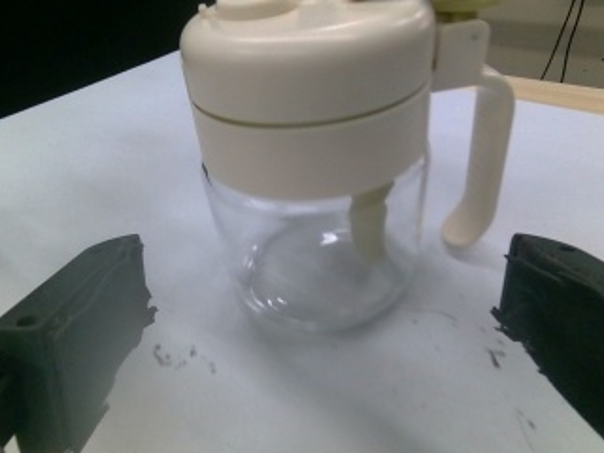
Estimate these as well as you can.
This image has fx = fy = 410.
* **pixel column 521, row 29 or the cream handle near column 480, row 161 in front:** cream handle near column 480, row 161
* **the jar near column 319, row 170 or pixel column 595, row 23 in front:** jar near column 319, row 170
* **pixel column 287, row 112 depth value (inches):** 4
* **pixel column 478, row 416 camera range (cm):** 14
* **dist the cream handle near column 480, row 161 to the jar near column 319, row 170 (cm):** 8
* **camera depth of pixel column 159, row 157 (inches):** 12
